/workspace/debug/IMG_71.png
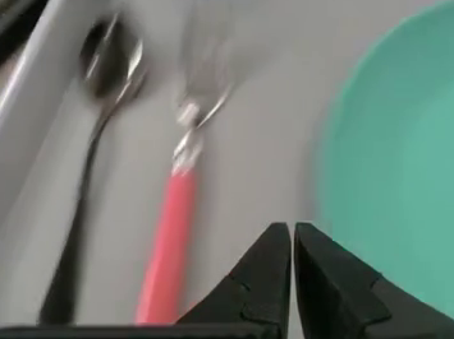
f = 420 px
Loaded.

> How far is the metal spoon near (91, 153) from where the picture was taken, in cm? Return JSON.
{"result_cm": 23}
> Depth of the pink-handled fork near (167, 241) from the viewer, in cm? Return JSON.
{"result_cm": 21}
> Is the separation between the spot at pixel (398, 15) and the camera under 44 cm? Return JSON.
{"result": true}
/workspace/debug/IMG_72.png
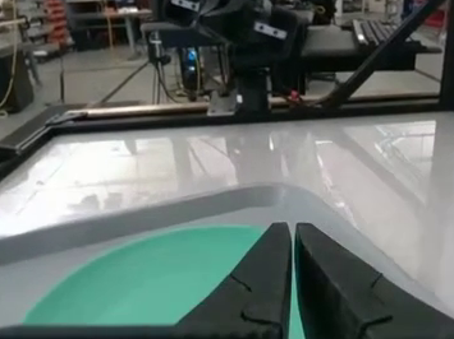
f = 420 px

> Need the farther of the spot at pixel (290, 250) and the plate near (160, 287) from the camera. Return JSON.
{"result": "plate near (160, 287)"}
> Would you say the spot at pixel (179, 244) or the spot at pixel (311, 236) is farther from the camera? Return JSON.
{"result": "spot at pixel (179, 244)"}
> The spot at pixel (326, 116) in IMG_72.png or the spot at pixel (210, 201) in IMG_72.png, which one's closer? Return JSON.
{"result": "spot at pixel (210, 201) in IMG_72.png"}
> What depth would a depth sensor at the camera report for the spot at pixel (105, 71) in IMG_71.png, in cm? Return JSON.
{"result_cm": 25}
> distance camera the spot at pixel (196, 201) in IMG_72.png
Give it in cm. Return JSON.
{"result_cm": 41}
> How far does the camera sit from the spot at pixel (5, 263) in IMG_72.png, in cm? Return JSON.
{"result_cm": 37}
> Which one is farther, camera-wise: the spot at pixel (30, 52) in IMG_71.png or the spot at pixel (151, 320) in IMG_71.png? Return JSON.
{"result": "spot at pixel (30, 52) in IMG_71.png"}
